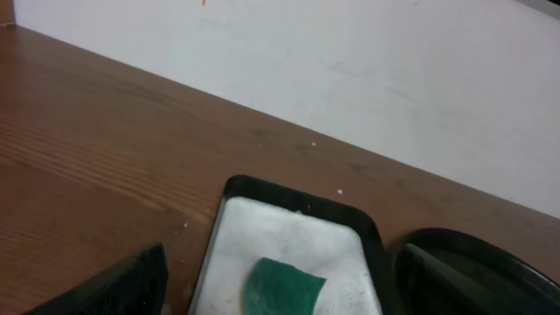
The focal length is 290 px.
Which of pixel [107, 258] and pixel [443, 208] is at the front, depth-wise? Tell me briefly.
=> It looks like pixel [107, 258] is nearer.
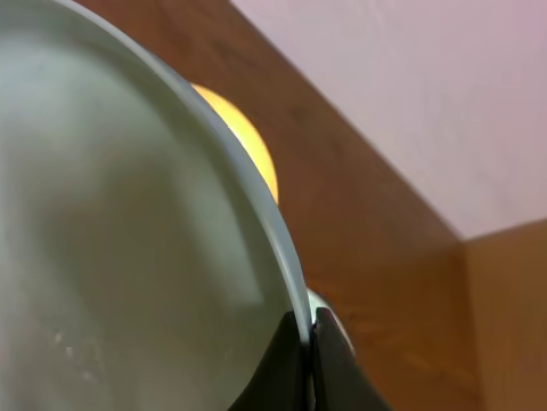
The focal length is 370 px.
Which of pixel [473, 230] and pixel [331, 148] is at the front, depth-wise? Tell me briefly.
=> It looks like pixel [331, 148] is nearer.
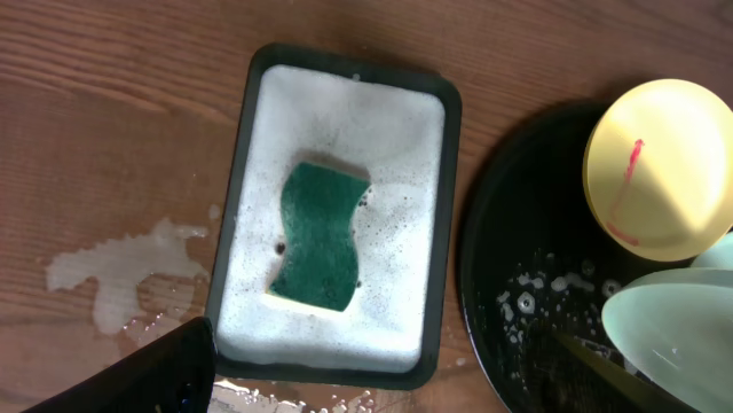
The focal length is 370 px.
Which of pixel [249, 387] and pixel [186, 334] is at the front, depth-wise? Tell me briefly.
=> It looks like pixel [186, 334] is nearer.
